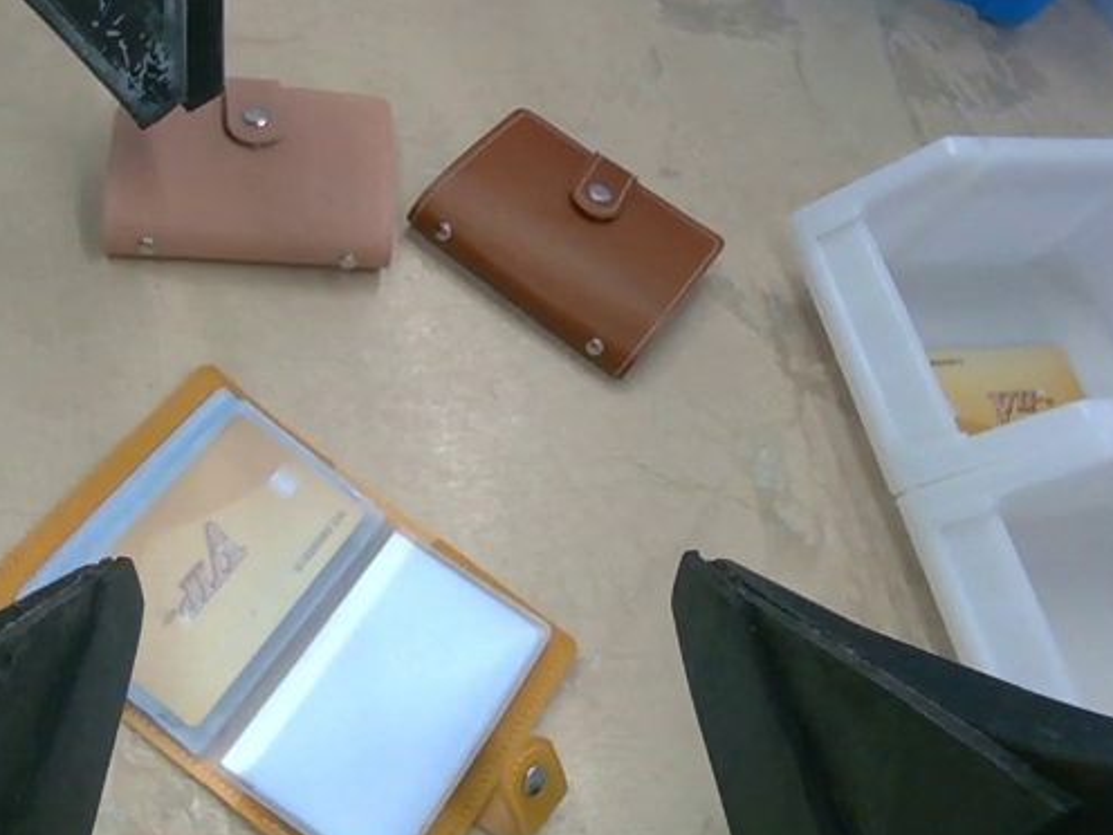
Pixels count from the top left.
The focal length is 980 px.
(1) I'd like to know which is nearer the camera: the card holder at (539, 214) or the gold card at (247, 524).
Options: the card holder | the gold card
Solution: the gold card
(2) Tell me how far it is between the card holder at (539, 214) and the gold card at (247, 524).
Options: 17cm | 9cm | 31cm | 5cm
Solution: 17cm
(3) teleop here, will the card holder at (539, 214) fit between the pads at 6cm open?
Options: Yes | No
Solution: No
